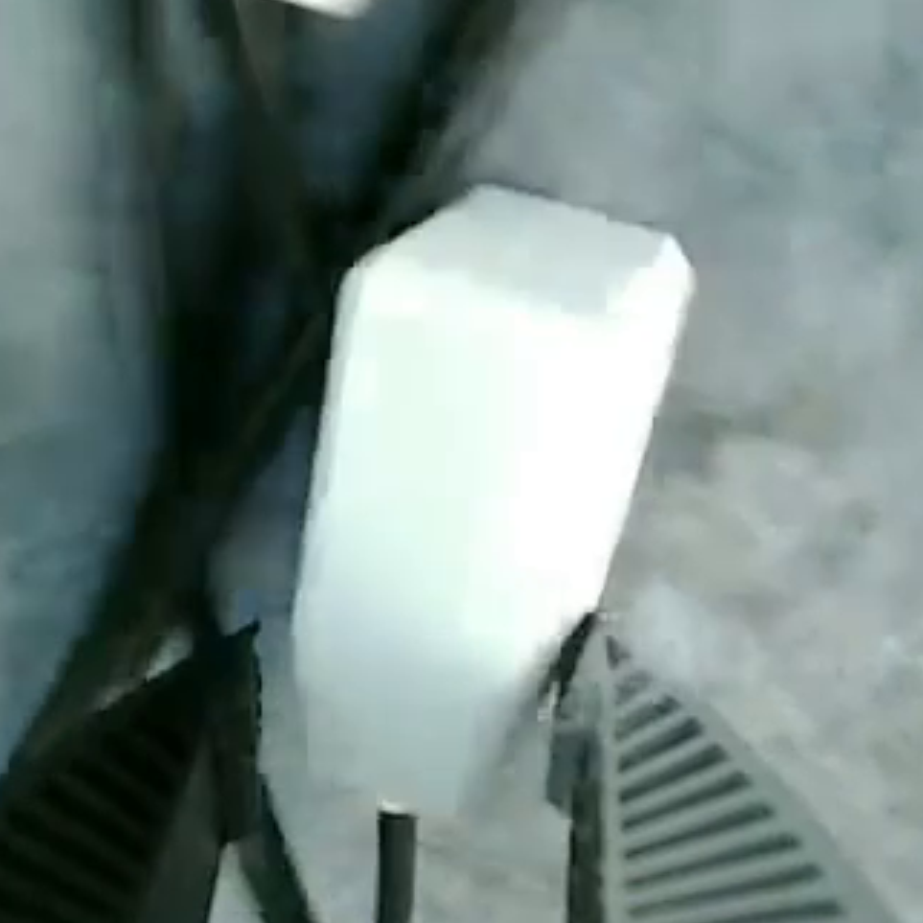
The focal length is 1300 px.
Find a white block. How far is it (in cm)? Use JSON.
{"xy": [478, 467], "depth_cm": 11.7}
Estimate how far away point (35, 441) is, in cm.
14.3
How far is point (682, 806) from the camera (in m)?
0.101
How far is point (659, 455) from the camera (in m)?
0.148
